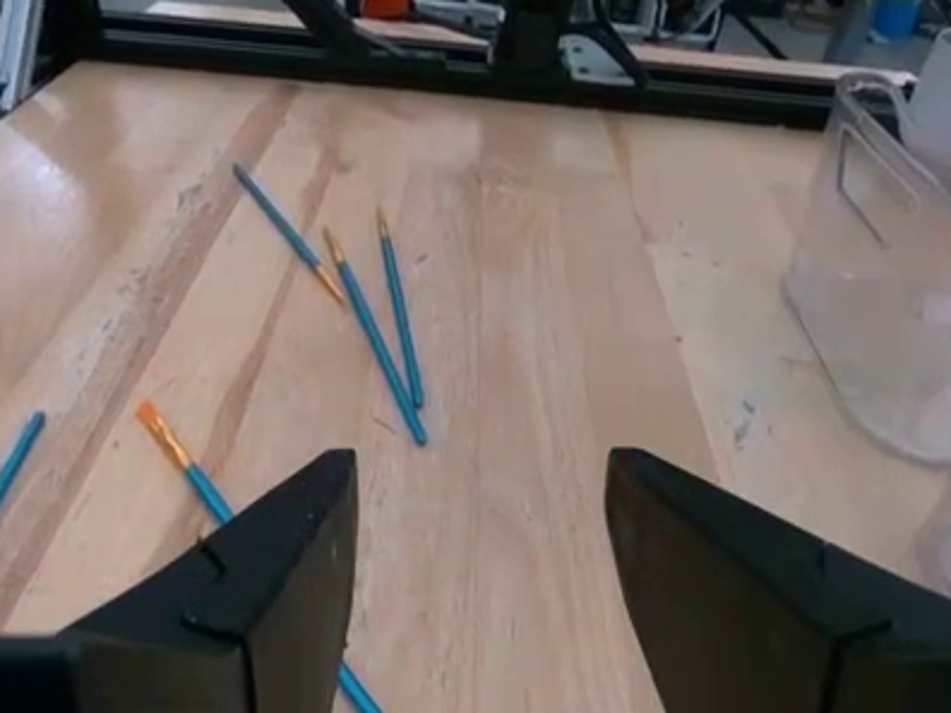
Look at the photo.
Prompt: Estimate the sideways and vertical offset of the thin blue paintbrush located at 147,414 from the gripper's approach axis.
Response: Left: 4.5 inches; down: 3.0 inches

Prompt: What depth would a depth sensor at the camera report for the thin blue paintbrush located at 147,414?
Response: About 12.0 inches

